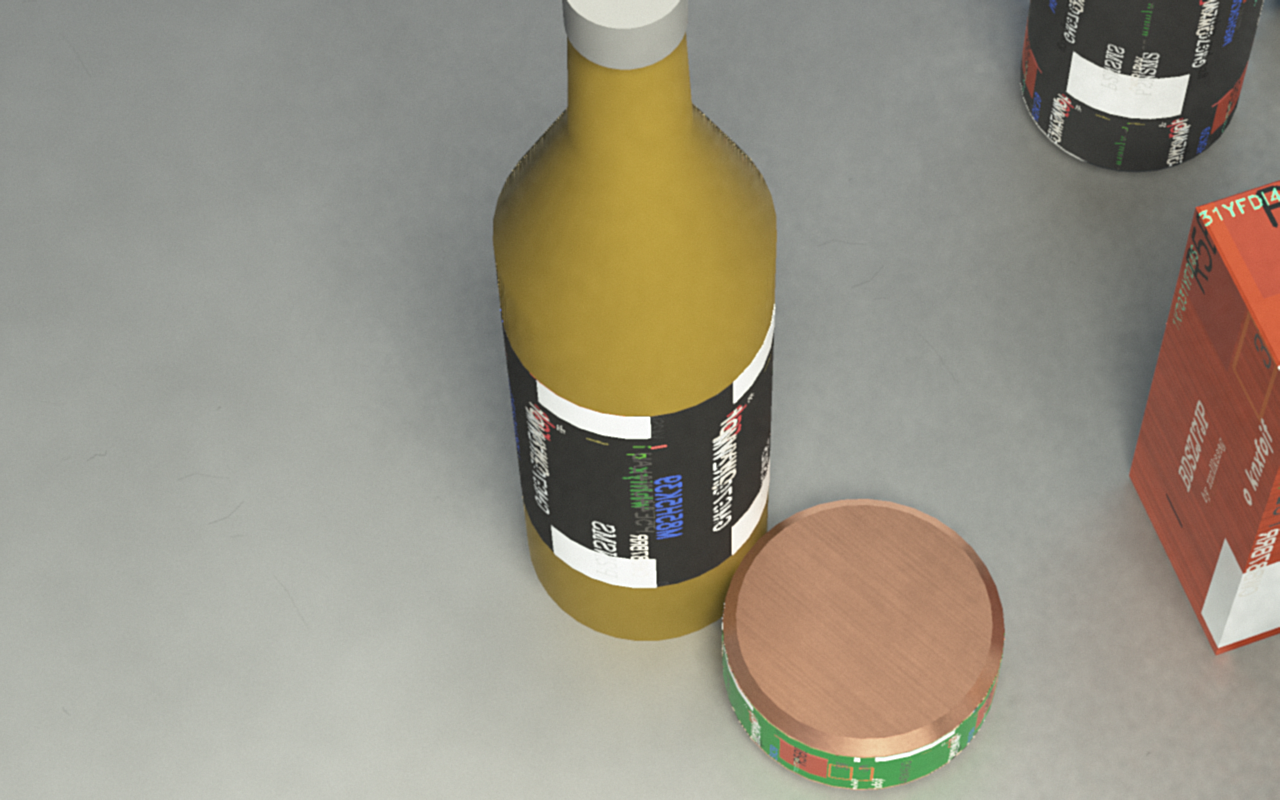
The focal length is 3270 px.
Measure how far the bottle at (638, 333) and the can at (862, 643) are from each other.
about 17.0 cm
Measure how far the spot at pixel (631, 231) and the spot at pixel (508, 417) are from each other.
about 23.5 cm
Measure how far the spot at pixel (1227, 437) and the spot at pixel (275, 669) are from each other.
about 30.2 cm
